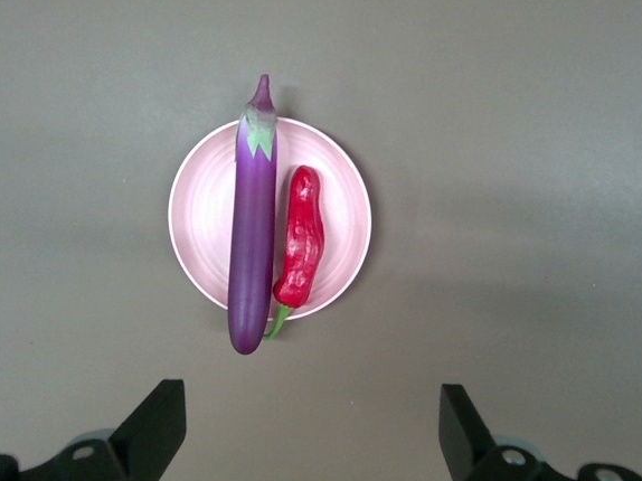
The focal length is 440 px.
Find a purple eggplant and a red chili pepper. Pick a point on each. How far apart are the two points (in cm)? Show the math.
Purple eggplant: at (255, 149), depth: about 37.2 cm
Red chili pepper: at (305, 228), depth: about 40.3 cm
Difference in the image plane: about 7.9 cm
Depth difference = 40.3 - 37.2 = 3.1 cm
Distance = sqrt(difference in the image plane^2 + depth difference^2) = sqrt(7.9^2 + 3.1^2) = 8.5 cm
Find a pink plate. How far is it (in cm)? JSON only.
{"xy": [204, 186], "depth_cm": 43.3}
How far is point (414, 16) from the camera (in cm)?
39.9
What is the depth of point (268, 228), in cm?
39.6
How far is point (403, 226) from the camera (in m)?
0.435
